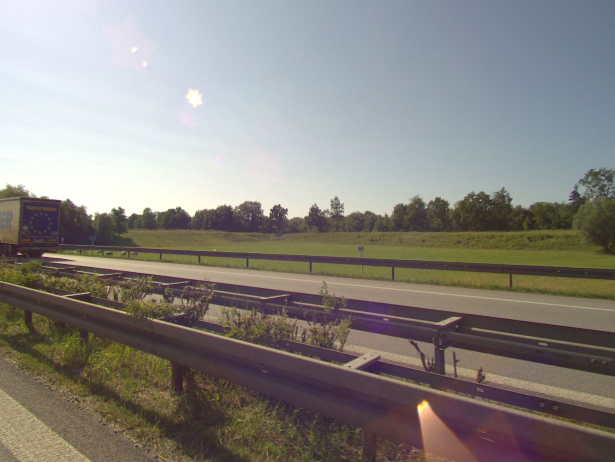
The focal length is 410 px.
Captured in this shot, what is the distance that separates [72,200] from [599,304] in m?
28.1

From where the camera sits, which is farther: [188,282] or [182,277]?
[182,277]

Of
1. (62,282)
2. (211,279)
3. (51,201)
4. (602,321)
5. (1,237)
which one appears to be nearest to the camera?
(602,321)

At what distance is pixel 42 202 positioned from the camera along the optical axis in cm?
2487

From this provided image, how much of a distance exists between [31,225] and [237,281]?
18320 mm

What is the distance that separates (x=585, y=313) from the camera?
9.02 m

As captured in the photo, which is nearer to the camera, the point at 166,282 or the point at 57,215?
the point at 166,282

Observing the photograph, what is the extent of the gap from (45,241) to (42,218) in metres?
1.48

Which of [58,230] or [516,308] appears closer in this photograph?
[516,308]

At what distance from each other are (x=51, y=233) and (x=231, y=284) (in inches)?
748

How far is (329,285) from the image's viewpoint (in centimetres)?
1358

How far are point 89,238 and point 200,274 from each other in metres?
21.6

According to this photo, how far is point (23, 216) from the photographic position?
25138 millimetres

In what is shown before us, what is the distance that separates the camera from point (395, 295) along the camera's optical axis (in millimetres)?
11358

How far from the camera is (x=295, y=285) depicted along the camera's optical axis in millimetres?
13308

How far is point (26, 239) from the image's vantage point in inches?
970

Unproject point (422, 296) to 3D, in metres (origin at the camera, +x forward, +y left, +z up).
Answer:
(11.08, -2.97, -1.66)

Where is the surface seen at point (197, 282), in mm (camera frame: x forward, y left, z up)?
(13387, 3648, -1666)

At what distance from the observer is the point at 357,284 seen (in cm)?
1414

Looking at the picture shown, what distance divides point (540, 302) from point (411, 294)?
3.02 metres

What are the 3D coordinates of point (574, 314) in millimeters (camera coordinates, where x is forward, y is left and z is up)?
(8791, -5298, -1630)

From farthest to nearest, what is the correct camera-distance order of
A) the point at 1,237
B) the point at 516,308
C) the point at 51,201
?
1. the point at 1,237
2. the point at 51,201
3. the point at 516,308

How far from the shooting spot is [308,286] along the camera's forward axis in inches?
520
